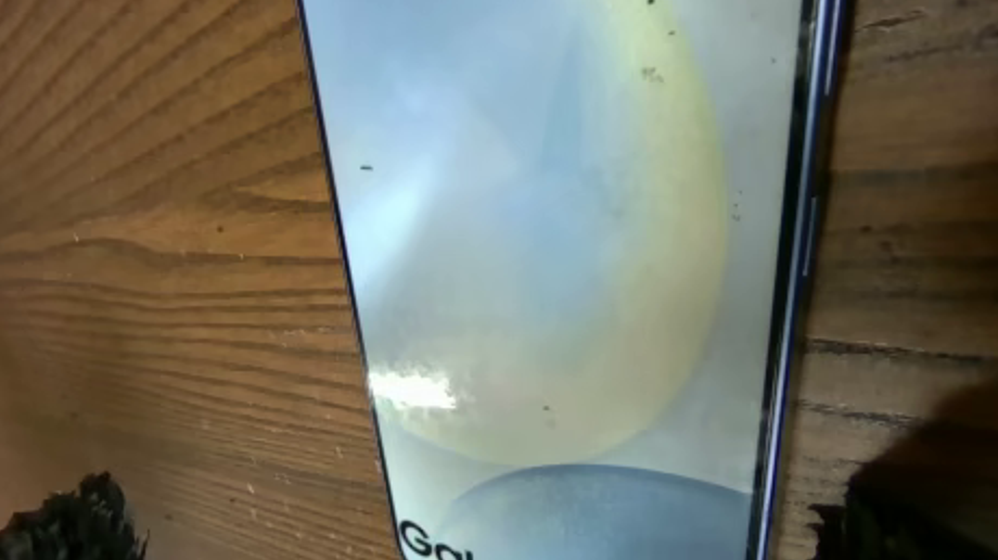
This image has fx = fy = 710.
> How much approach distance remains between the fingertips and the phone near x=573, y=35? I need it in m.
0.016 m.
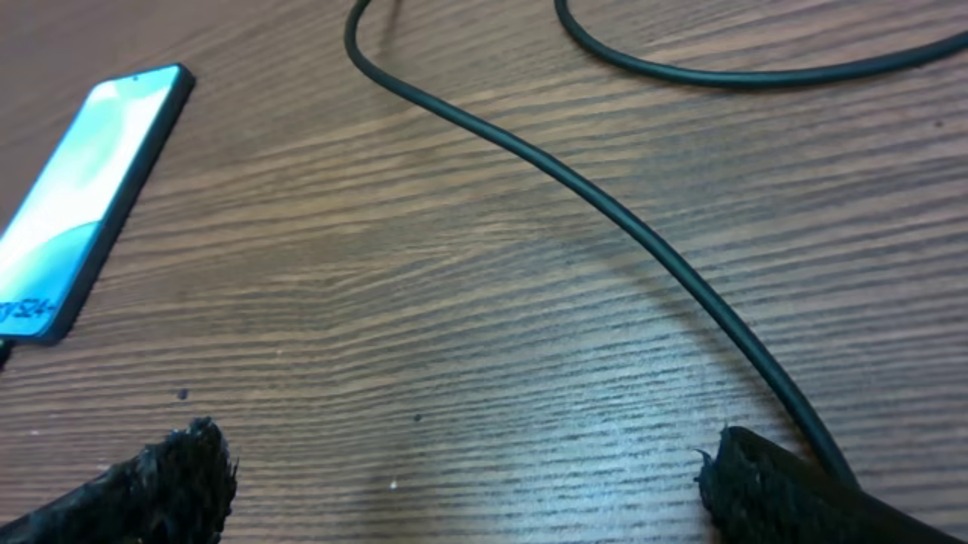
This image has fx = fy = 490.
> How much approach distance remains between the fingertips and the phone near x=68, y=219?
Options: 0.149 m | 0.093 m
0.149 m
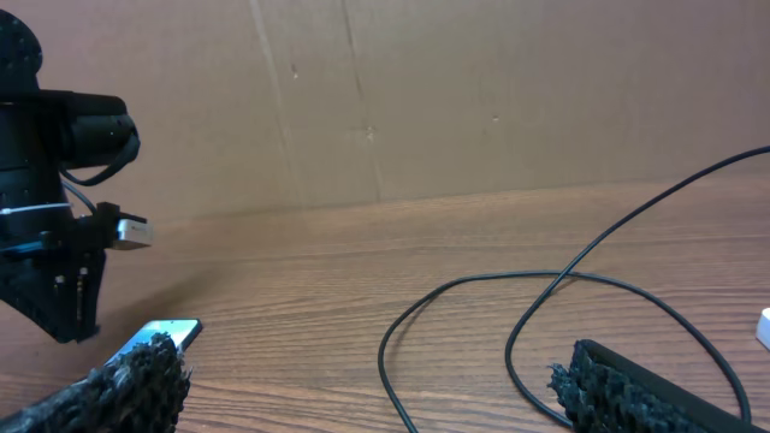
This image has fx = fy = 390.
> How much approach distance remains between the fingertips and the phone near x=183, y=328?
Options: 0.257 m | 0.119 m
0.257 m
